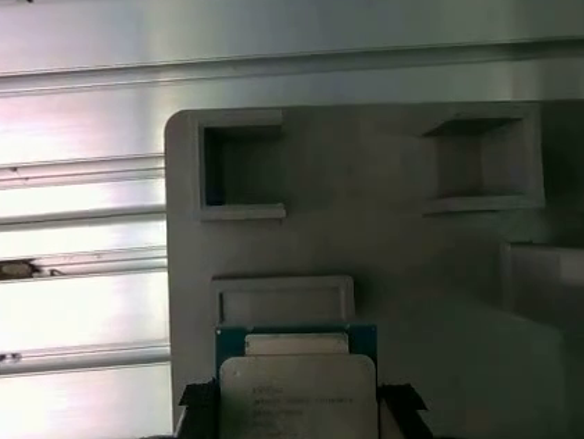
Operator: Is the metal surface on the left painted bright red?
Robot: No, the metal surface on the left is bare and silvery.
Operator: In this photo, does the cpu at (296, 421) lie less than 7 cm from the point the shot was taken from?
Robot: No
Operator: If I'm looking through this camera, how far away is the point at (333, 400), in centimetres?
Robot: Roughly 14.6 cm
Operator: please estimate depth for the point at (31, 291)
(in centimetres)
Robot: Roughly 22.9 cm
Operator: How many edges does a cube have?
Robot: Twelve edges
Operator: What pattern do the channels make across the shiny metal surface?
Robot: Parallel straight grooves
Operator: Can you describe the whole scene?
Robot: A camera looks down at a dark grey fixture plate with raised holders, lying on a grooved silver metal surface. At the bottom, dark gripper fingers are on either side of a computer chip with a metal lid and a green edge. The left side is brightly lit, while the plate is in shadow.
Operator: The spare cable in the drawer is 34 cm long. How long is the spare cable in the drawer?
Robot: The spare cable in the drawer is 34 cm long.
Operator: Say the depth of the point at (70, 388). (in centimetres)
Robot: Roughly 23.1 cm
